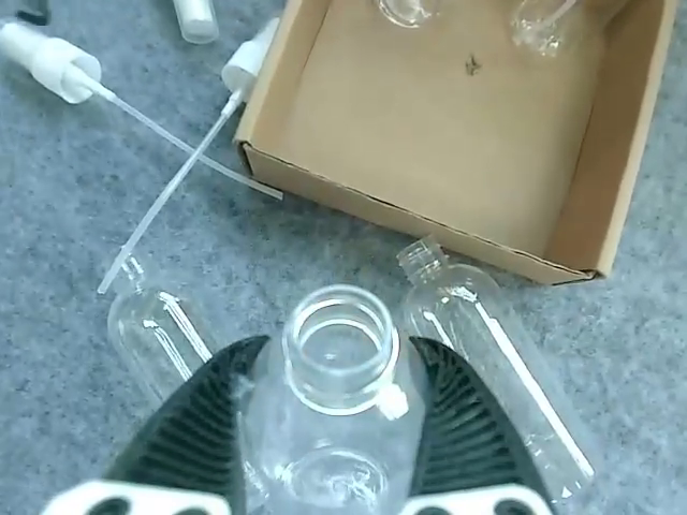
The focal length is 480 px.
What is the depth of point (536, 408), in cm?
21.8
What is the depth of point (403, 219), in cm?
19.9
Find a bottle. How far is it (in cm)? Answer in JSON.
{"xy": [454, 305], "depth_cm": 22.2}
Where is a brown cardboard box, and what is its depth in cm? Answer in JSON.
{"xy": [509, 160], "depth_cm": 23.5}
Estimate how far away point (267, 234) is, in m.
0.222
